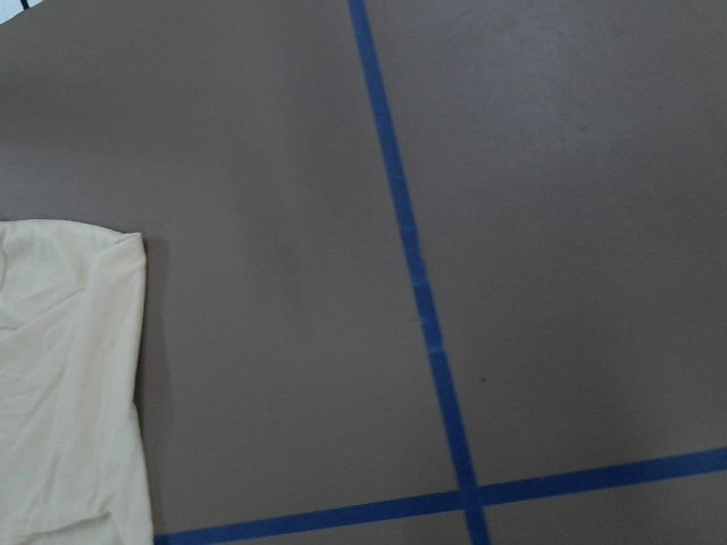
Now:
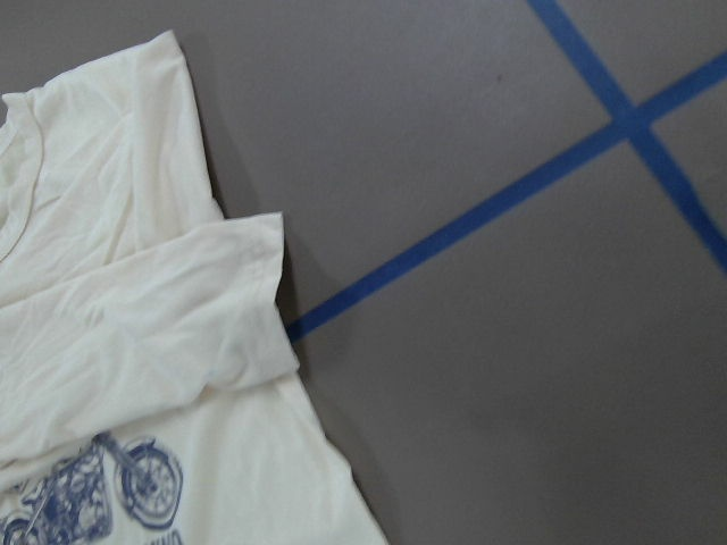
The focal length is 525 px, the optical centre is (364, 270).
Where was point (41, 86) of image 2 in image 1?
[14, 222]
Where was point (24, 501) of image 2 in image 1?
out of view
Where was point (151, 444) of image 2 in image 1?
out of view
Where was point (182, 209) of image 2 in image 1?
[103, 403]
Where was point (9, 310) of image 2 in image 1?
out of view
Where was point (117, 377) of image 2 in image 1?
out of view
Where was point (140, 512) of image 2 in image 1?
out of view
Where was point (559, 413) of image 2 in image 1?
out of view
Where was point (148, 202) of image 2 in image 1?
[77, 381]
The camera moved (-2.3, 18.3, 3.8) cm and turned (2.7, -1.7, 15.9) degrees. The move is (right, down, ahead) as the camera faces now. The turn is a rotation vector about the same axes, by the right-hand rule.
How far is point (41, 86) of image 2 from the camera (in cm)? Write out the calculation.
In image 1: (14, 222)
Lens distortion: small
Without the rotation = (14, 222) rotated by (-2.7, 1.7, -15.9) degrees = (39, 341)
Shift in y = 341 - 86 = 255 px
Pixels from centre = 341 - 270 = 71 px
Depth = (focal length * move down - pixels from centre * move ahead) / shift = (525 * 18.3 - 71 * 3.8) / 255 = (9607.5 - 269.8) / 255 = 9337.7 / 255 = 36.6 cm
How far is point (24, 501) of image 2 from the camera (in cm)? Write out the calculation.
In image 1: out of view, so can't triangulate
Estimated depth ≈ 35.2 cm
